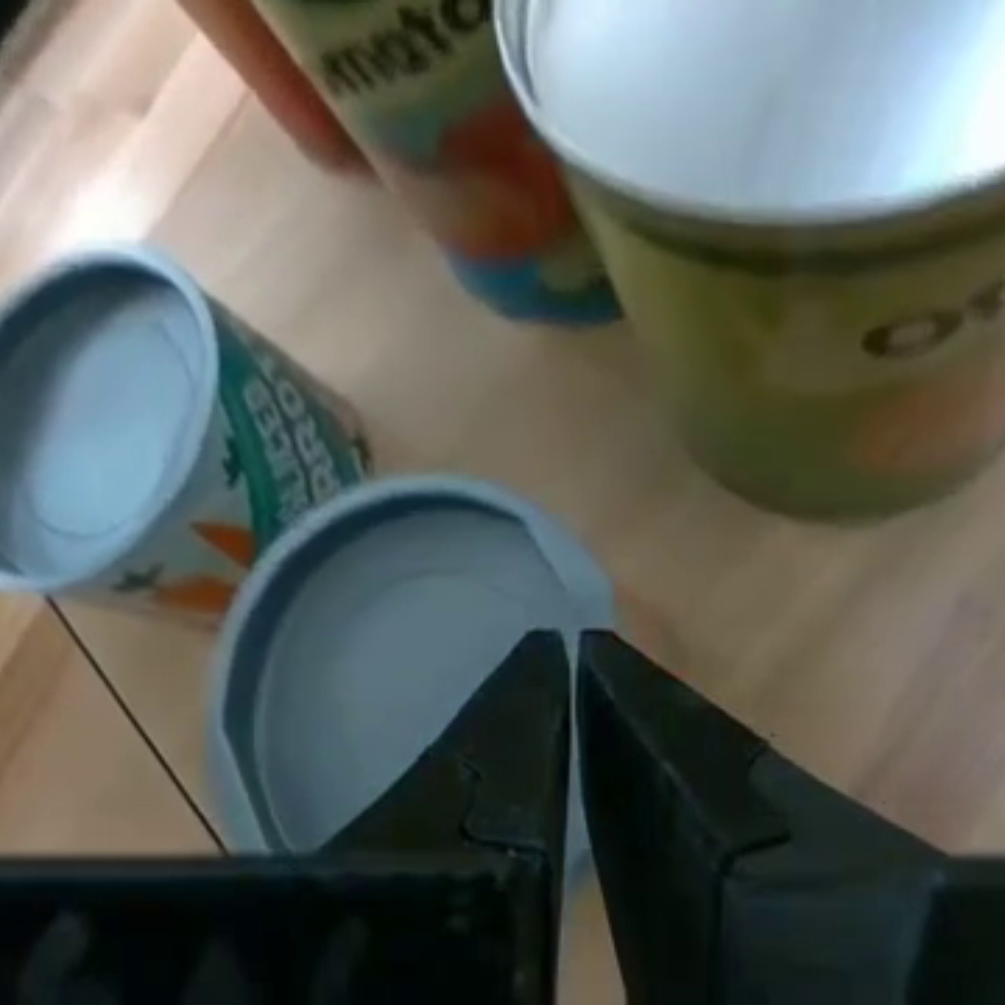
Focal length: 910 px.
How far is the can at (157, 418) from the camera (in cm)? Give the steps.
True span ~ 6.2 cm
Edges: (18, 589), (239, 319)
Span in the image = sqrt((239 - 18)**2 + (589 - 319)**2) = 349 px
Depth = focal length * true span / span in the image = 910 * 6.2 / 349 = 16.2 cm
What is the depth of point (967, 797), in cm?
19.5
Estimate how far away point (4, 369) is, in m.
0.178
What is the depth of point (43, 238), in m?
0.342
